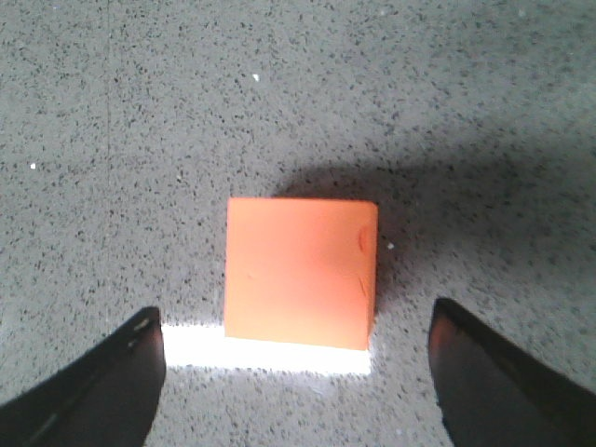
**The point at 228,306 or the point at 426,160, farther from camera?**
the point at 426,160

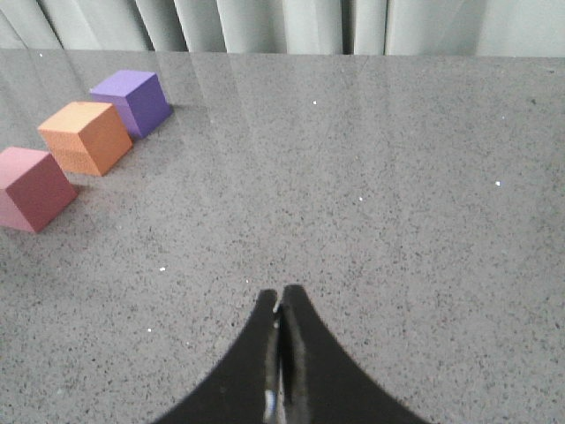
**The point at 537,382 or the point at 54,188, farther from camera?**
the point at 54,188

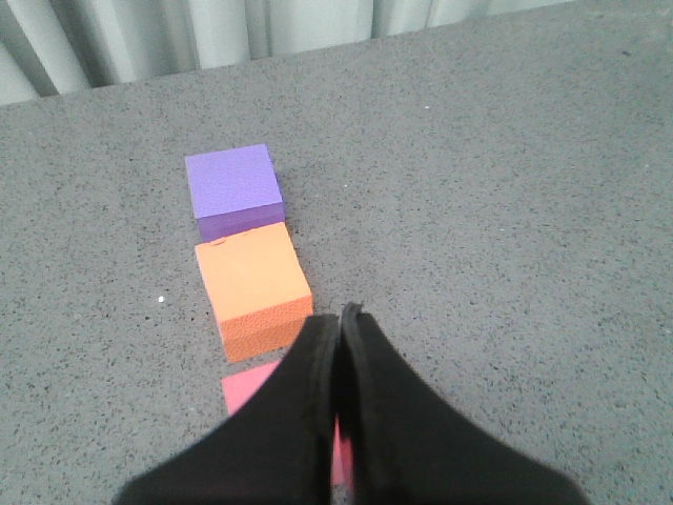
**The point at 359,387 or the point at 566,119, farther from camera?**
the point at 566,119

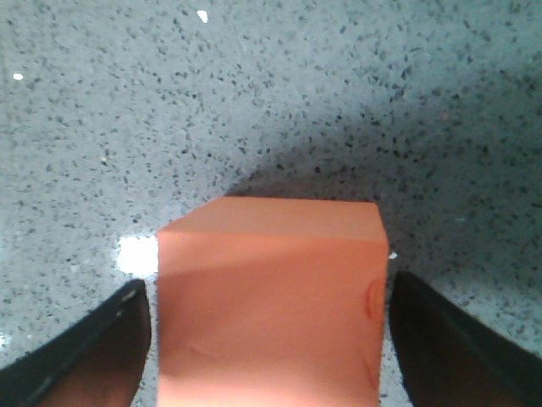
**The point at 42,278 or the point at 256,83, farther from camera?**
the point at 42,278

